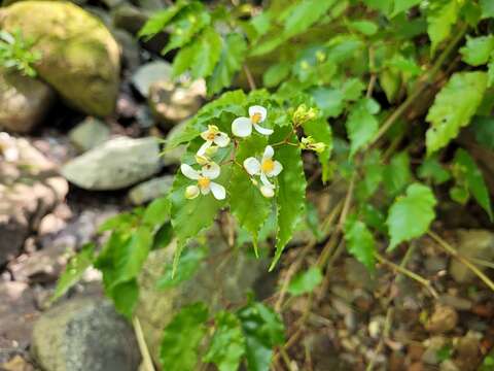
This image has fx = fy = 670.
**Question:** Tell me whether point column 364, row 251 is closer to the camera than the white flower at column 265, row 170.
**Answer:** No

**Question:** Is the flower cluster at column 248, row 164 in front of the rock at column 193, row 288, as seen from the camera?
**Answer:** Yes

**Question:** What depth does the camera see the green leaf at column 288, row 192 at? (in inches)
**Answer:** The green leaf at column 288, row 192 sits about 16.3 in away.

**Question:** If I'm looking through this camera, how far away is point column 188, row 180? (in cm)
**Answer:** About 41.5 cm from the camera.

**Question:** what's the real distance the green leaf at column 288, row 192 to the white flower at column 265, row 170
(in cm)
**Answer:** ~2.0 cm

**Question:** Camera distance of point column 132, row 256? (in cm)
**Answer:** 65.9 cm.

